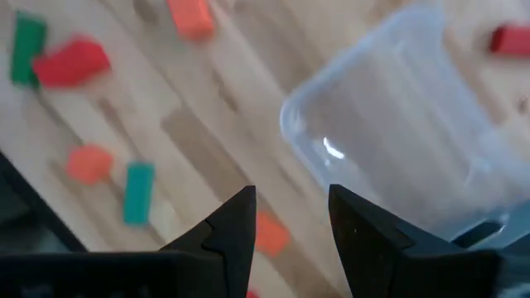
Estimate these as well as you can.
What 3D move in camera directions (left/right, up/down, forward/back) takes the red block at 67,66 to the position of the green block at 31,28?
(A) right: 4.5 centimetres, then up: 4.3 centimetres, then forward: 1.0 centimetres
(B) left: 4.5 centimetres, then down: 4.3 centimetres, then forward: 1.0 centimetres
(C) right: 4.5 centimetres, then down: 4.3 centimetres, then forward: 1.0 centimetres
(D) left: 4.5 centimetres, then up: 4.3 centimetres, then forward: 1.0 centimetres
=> (D) left: 4.5 centimetres, then up: 4.3 centimetres, then forward: 1.0 centimetres
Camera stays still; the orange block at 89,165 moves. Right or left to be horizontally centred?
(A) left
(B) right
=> (B) right
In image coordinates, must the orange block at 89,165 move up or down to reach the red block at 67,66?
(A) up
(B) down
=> (A) up
